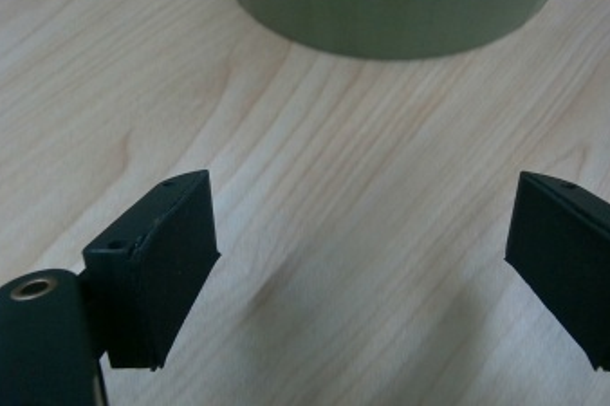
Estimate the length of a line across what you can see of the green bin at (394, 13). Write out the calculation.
Actual size ~ 11.8 cm
Edge pixels: (253, 16), (531, 16)
Apparent size = 531 - 253 = 278 px
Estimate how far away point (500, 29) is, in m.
0.158
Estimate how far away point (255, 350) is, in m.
0.111
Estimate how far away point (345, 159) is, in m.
0.138
